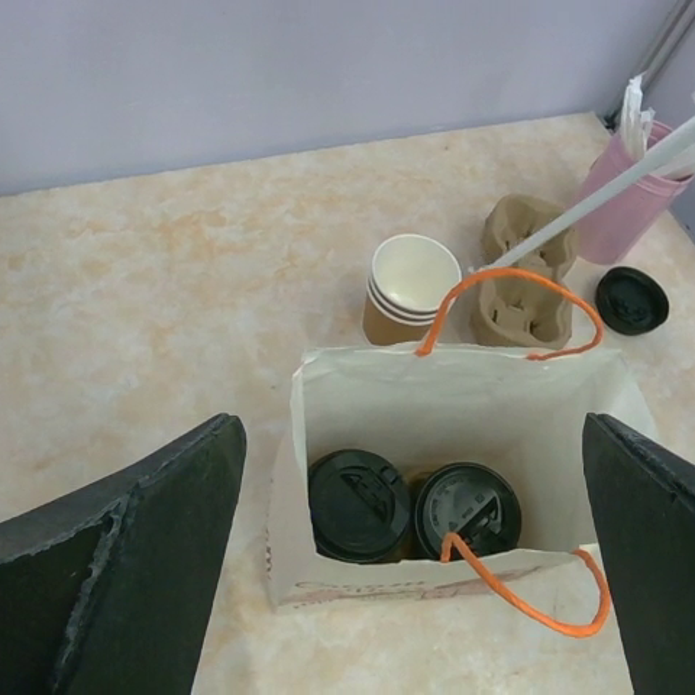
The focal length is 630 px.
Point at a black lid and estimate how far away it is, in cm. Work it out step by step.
Pixel: (466, 506)
Edge pixels: (416, 512), (519, 506)
Span in the image = sqrt((519 - 416)^2 + (512 - 506)^2) = 103 px
Actual span: about 8.4 cm
Distance = focal length * actual span / span in the image = 630 * 8.4 / 103 = 51.4 cm
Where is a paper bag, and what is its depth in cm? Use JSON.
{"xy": [488, 406], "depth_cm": 47.0}
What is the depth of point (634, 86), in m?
0.703
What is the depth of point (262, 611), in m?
0.525
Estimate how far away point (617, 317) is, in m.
0.774
